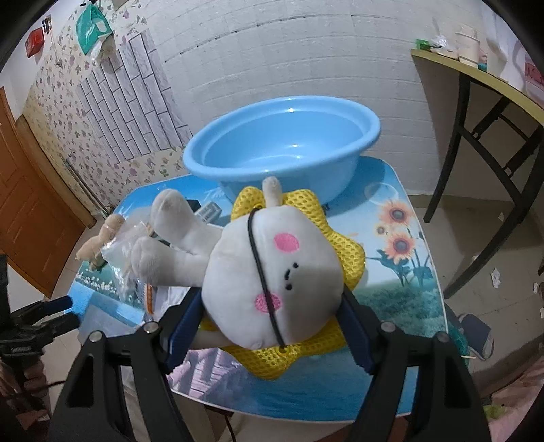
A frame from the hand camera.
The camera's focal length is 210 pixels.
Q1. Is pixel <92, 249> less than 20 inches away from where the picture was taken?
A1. Yes.

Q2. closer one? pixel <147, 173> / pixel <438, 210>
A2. Pixel <438, 210>.

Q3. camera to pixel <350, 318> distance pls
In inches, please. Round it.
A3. 3 inches.

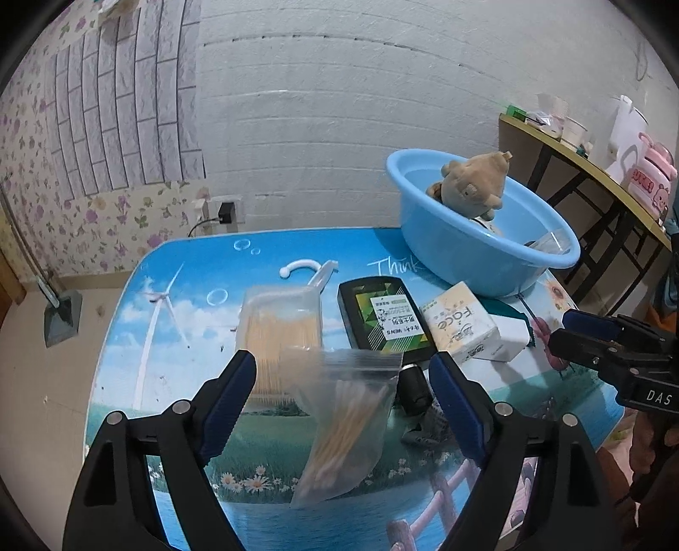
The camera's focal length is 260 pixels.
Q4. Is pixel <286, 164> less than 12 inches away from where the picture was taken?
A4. No.

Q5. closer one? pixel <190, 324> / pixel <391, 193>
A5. Pixel <190, 324>.

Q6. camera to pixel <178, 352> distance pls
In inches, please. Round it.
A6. 7 inches.

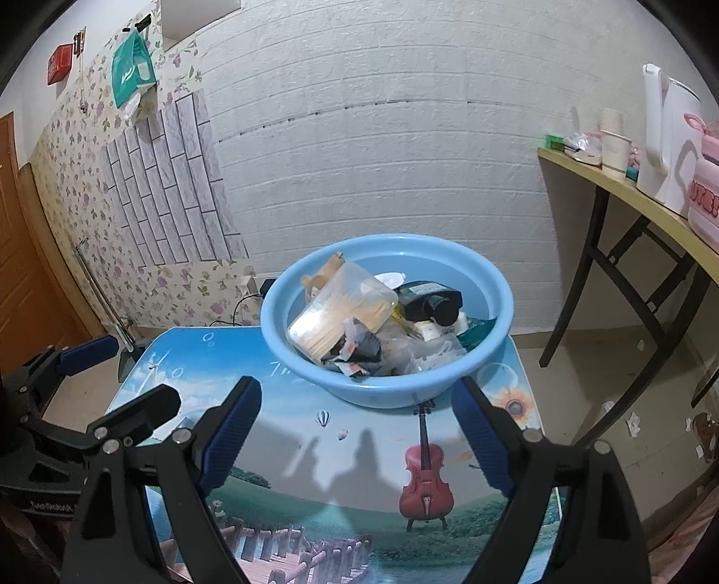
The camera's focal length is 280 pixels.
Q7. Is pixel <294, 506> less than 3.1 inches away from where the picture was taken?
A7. No.

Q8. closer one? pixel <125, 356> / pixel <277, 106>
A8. Pixel <277, 106>.

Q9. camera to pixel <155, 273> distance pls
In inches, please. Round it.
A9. 38 inches.

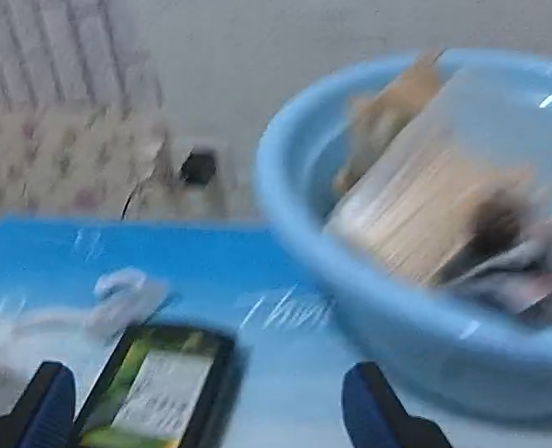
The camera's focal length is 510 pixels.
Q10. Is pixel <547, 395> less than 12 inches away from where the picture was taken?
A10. Yes.

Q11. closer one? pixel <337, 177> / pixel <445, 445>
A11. Pixel <445, 445>.

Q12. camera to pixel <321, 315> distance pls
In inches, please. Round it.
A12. 11 inches.

